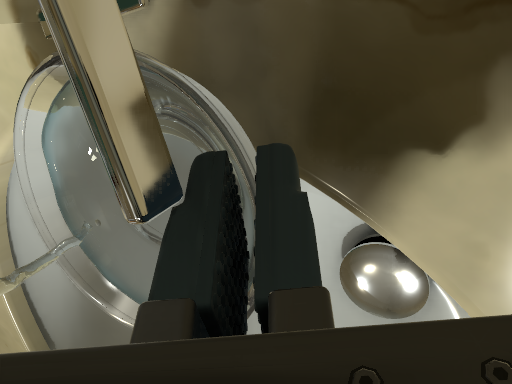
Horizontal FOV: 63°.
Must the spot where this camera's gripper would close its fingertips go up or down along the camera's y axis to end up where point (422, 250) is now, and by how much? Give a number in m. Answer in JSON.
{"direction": "down", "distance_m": 0.021}

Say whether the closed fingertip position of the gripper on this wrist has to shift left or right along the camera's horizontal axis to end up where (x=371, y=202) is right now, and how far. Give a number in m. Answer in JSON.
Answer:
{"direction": "right", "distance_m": 0.045}

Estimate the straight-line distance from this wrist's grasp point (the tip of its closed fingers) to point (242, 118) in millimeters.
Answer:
49

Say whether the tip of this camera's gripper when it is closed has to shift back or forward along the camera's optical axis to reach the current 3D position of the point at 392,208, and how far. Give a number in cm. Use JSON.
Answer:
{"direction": "forward", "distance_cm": 2.3}

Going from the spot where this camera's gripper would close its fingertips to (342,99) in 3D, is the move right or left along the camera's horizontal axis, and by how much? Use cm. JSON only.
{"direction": "right", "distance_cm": 3.2}

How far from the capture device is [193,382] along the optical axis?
6.2 centimetres

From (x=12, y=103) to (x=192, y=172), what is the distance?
0.176 meters

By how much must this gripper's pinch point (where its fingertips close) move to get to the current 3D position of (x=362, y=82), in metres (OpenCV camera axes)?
(0.037, -0.038, 0.010)

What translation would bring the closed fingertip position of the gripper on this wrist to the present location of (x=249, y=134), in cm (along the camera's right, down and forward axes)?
(-0.2, -2.5, 3.9)

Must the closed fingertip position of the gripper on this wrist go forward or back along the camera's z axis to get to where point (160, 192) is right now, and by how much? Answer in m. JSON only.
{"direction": "back", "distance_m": 0.028}

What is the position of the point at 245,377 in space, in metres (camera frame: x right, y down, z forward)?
(-0.002, 0.027, 0.062)

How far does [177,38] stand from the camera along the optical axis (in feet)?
0.553

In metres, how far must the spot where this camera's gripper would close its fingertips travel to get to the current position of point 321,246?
0.220

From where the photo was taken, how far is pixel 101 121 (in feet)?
0.301

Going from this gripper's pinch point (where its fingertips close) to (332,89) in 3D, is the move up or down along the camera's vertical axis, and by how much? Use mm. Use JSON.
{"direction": "up", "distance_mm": 37}

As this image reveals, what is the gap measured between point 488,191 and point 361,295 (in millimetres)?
196

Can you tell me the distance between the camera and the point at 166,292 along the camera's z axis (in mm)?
84

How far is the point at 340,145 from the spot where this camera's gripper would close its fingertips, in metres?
0.044

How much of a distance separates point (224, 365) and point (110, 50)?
7.1cm

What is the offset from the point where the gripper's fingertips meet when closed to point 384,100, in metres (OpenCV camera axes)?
(0.044, -0.032, 0.009)
